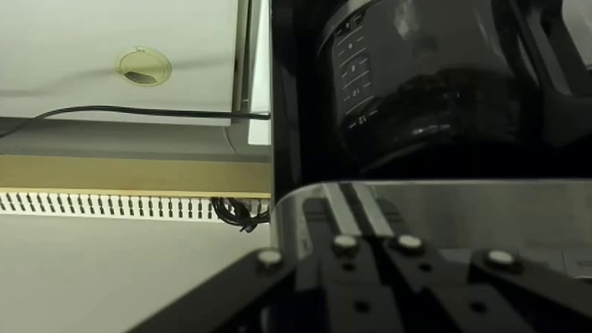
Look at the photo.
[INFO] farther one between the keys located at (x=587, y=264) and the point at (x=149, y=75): The point at (x=149, y=75).
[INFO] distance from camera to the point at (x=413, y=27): 31.8 cm.
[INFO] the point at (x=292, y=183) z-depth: 30.7 cm.
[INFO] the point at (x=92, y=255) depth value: 66.8 cm.
